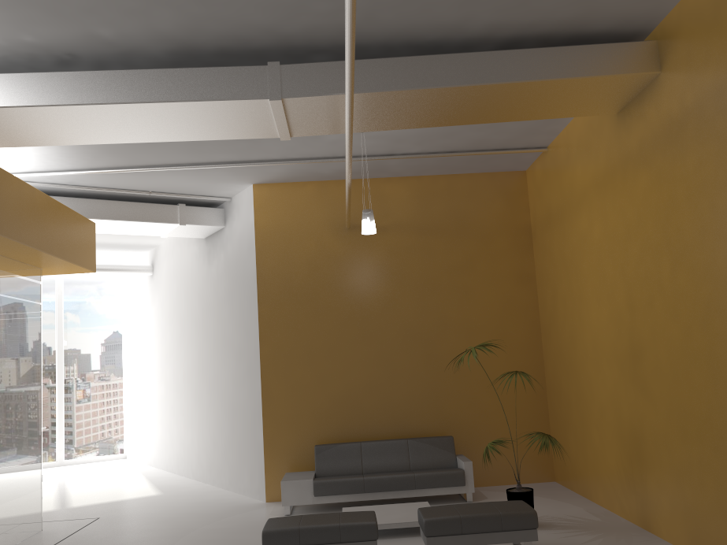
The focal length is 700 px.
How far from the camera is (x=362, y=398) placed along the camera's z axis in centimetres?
982

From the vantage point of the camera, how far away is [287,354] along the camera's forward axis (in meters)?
9.89

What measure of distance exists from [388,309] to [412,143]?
97.8 inches

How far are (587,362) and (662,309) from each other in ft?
6.97

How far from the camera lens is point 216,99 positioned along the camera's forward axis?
583 cm

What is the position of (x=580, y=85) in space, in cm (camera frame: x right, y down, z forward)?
(190, -164, 610)

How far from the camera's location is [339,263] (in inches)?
397

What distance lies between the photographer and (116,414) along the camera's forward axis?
16.4 metres

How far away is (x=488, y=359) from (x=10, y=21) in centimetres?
715

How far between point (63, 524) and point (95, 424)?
24.8 ft

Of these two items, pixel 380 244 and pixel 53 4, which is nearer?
pixel 53 4

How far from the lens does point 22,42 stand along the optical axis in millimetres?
5652

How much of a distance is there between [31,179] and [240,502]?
17.1 feet

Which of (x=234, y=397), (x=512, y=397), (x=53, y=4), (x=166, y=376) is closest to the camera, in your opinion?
(x=53, y=4)

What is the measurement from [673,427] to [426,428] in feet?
13.9

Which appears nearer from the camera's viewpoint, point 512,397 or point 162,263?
point 512,397

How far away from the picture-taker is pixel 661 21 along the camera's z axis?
19.4 feet

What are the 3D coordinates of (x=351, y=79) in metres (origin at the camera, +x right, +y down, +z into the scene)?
(-0.08, -1.36, 4.94)

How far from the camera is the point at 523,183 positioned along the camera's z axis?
10.3 meters

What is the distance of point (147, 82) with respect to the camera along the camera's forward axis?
19.1 feet

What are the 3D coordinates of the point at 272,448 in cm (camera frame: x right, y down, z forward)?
(-127, 244, 970)

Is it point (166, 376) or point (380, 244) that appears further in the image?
point (166, 376)

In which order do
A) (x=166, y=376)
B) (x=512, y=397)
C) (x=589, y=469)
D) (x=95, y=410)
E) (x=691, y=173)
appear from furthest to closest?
(x=95, y=410) → (x=166, y=376) → (x=512, y=397) → (x=589, y=469) → (x=691, y=173)
